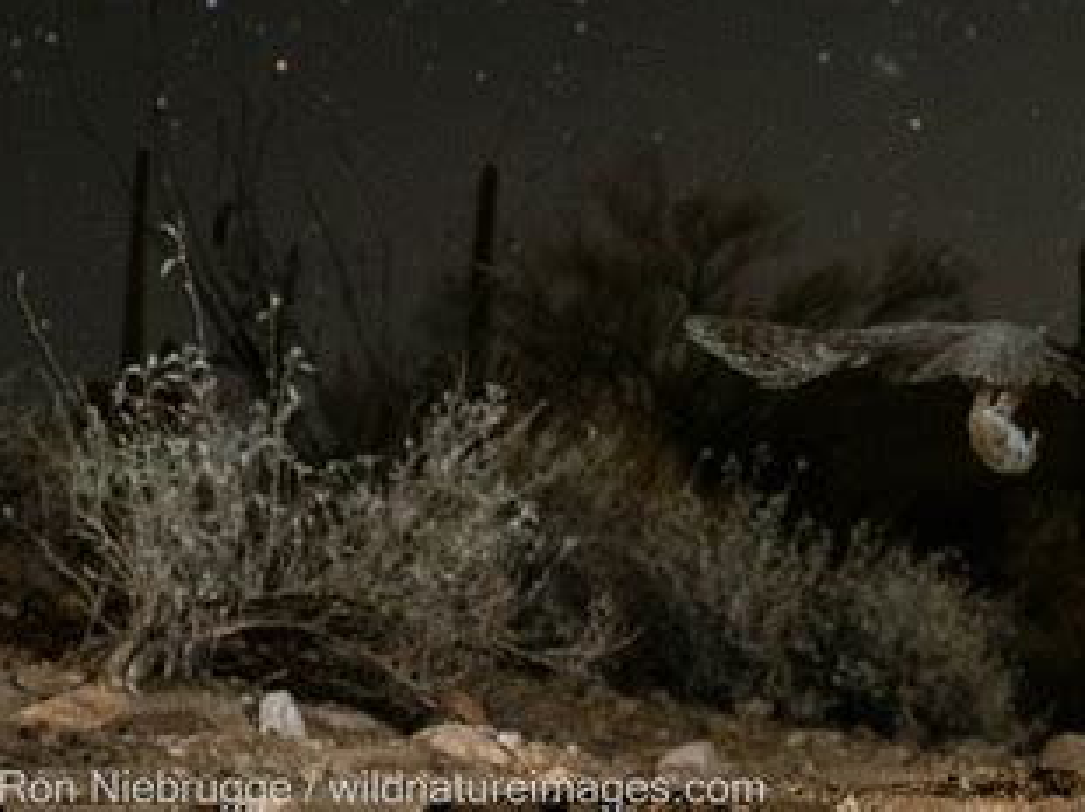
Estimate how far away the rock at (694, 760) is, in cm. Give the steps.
Endpoints: (655, 764), (725, 766)
Real span ≈ 23.4 cm
Apparent span = √((725 − 655)² + (766 − 764)²) = 70 px
Focal length ≈ 2370 px
Distance from the camera = focal length × real span / apparent span = 2370 × 23.4 / 70 = 792.3 cm
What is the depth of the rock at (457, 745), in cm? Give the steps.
Endpoints: (413, 739), (510, 751)
Real span ≈ 28.9 cm
Apparent span = √((510 − 413)² + (751 − 739)²) = 98 px
Distance from the camera = focal length × real span / apparent span = 2370 × 28.9 / 98 = 698.9 cm
